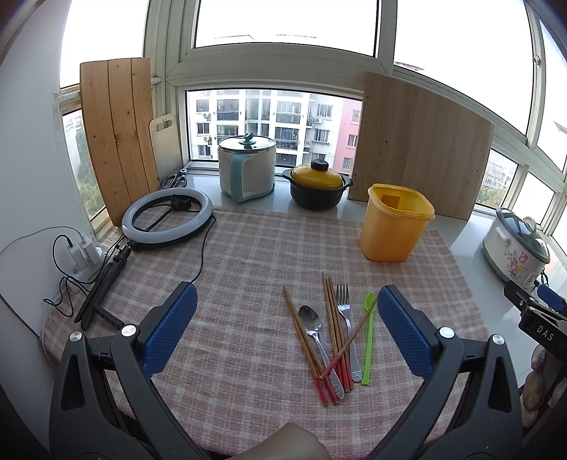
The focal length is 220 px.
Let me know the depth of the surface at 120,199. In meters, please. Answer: 0.463 meters
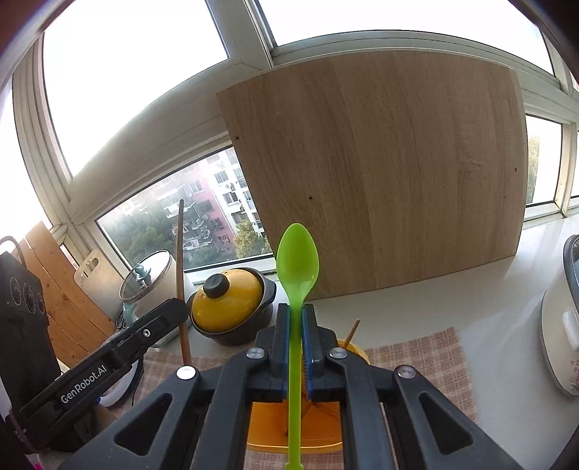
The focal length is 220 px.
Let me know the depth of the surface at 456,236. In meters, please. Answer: 0.331 meters
